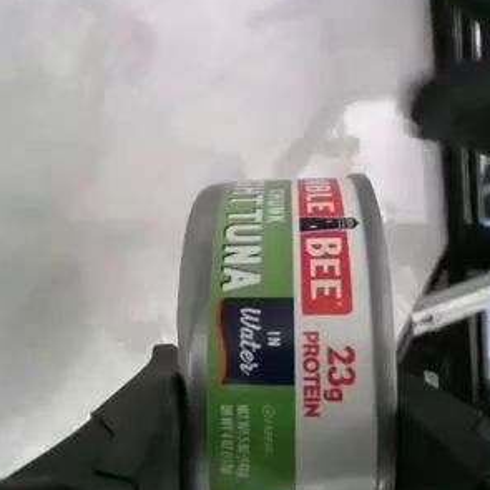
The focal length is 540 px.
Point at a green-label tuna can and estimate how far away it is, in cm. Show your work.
Location: (286, 346)
Edges: (187, 383), (394, 374)
Size in pixels = sqrt((394 - 187)**2 + (383 - 374)**2) = 207 px
Real size ~ 3.0 cm
Distance from the camera = focal length * real size / size in pixels = 540 * 3.0 / 207 = 7.8 cm
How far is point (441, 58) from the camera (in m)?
0.43
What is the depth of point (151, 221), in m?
0.18
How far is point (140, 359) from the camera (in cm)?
18.3
